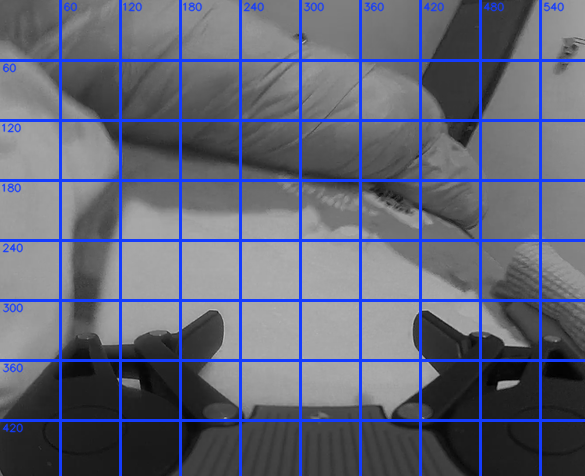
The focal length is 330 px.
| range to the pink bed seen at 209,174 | 43.5 centimeters |
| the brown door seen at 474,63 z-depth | 175.9 centimeters |
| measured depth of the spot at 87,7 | 28.4 centimeters |
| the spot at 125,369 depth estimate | 8.7 centimeters |
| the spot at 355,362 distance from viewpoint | 21.4 centimeters |
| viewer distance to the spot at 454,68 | 193.3 centimeters |
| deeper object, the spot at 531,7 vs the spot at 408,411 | The spot at 531,7 |
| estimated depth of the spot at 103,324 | 16.0 centimeters |
